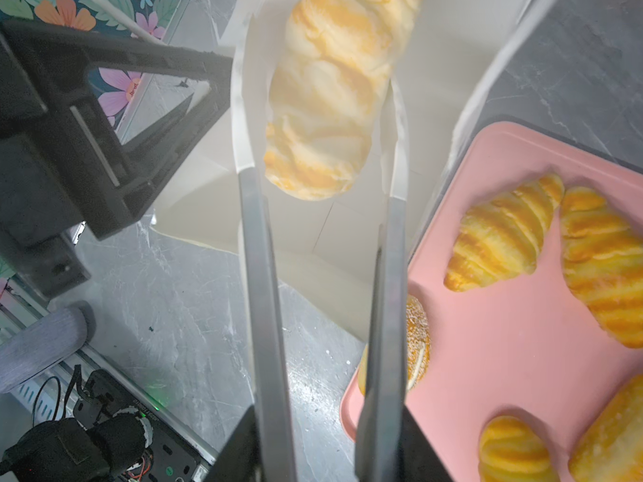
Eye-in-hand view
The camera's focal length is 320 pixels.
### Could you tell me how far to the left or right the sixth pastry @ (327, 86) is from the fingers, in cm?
right: 0.3

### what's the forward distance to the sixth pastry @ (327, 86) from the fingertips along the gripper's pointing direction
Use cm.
8.3

